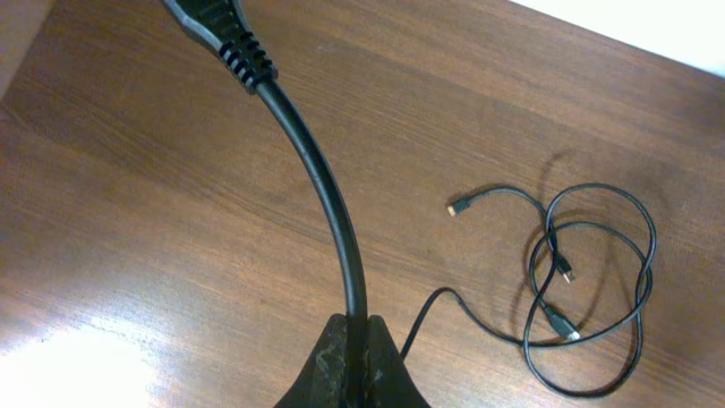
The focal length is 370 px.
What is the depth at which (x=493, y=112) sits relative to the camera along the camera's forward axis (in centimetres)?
50.0

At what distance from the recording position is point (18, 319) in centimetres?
45.6

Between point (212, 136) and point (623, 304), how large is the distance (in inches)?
22.79

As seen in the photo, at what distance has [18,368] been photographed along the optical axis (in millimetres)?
449

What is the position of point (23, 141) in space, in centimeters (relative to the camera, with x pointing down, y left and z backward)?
(-8.5, 45.4, -48.5)

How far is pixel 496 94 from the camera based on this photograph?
0.503 metres

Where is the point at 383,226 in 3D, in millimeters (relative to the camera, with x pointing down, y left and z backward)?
(28, -25, -476)

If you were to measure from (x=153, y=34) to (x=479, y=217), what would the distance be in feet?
1.683

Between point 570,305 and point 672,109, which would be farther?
point 672,109

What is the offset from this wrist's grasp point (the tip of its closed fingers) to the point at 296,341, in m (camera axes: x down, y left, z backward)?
(0.136, 0.083, -0.361)

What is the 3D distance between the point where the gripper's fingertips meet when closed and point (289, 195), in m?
0.399

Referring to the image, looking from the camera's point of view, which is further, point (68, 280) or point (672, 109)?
point (672, 109)

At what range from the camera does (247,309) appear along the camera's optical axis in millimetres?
460

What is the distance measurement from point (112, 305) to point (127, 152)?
198mm

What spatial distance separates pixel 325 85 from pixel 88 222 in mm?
358

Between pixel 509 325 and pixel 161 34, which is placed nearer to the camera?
pixel 509 325

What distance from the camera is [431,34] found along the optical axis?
0.514 meters

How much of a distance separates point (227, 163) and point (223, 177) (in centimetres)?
1.9

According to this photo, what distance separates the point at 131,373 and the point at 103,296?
10.2 cm

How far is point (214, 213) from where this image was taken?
0.475 meters

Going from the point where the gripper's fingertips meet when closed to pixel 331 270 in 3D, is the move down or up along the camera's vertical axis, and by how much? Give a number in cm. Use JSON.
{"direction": "down", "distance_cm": 5.0}

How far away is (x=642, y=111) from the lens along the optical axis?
19.79 inches

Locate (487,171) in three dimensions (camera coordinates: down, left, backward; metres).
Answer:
(-0.044, -0.165, -0.488)

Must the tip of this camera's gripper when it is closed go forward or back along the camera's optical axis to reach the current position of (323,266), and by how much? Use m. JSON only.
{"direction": "forward", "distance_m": 0.373}

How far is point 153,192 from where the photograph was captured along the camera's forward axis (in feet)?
1.568
